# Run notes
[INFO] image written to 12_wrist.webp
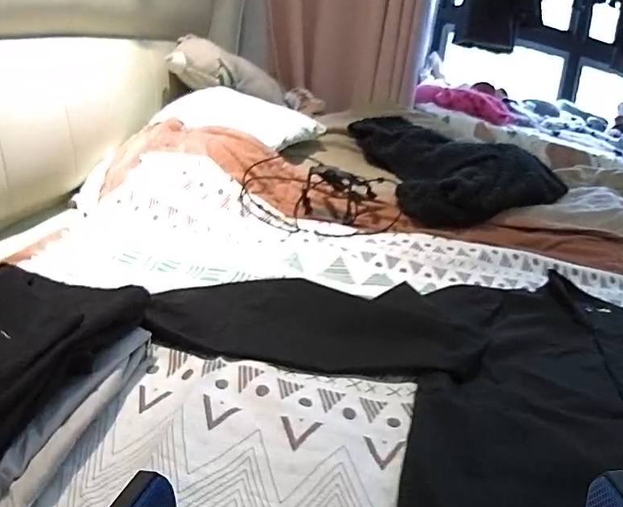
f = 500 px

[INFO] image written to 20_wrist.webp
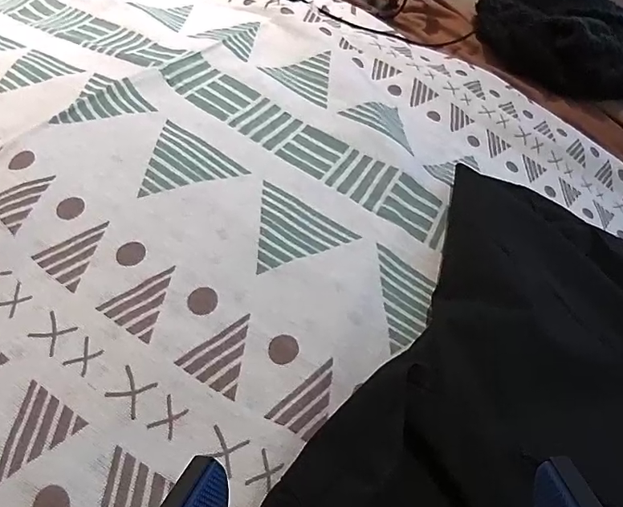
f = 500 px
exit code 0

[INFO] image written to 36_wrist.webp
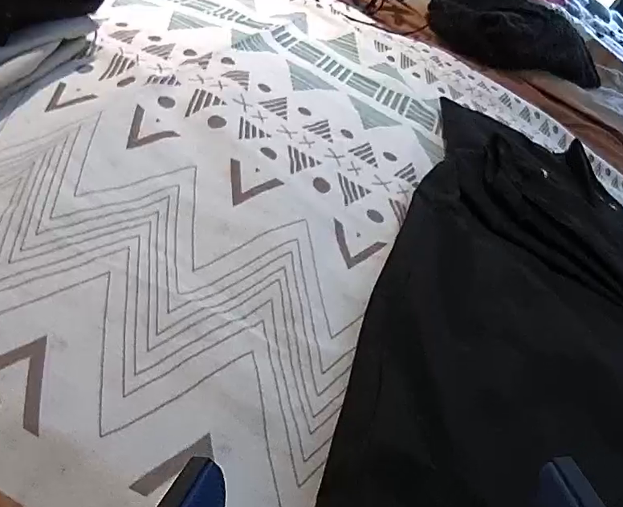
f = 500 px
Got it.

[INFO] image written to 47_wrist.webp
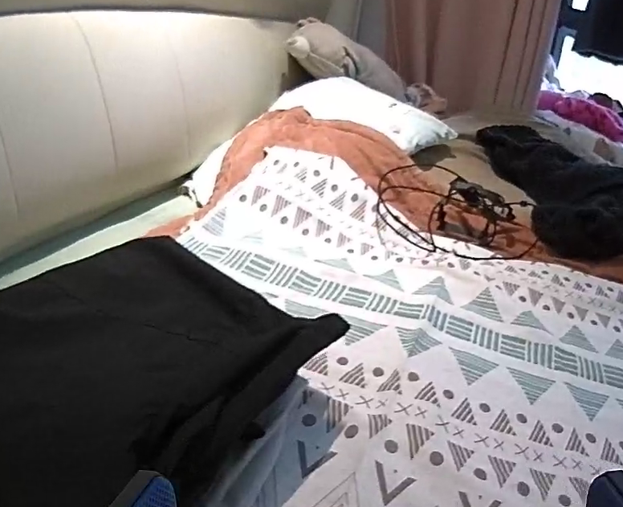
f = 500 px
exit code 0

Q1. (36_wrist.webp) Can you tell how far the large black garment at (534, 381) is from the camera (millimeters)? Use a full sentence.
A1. The large black garment at (534, 381) is at a depth of 267mm.

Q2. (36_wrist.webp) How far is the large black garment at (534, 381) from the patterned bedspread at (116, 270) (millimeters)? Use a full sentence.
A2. Measured in 3D, the distance from the large black garment at (534, 381) to the patterned bedspread at (116, 270) is 241mm.

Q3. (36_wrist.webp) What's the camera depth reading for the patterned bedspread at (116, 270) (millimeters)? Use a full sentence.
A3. The depth at the patterned bedspread at (116, 270) is 226mm.

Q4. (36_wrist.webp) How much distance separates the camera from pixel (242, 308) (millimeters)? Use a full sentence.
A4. The estimated depth of pixel (242, 308) from the camera is 246mm.

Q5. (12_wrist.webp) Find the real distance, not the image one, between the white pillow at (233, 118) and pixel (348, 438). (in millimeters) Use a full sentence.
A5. The segment joining the white pillow at (233, 118) and pixel (348, 438) has a length of 935mm.

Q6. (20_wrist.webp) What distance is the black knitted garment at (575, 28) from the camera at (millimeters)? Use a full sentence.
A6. Relative to the camera, the black knitted garment at (575, 28) sits at a depth of 537mm.

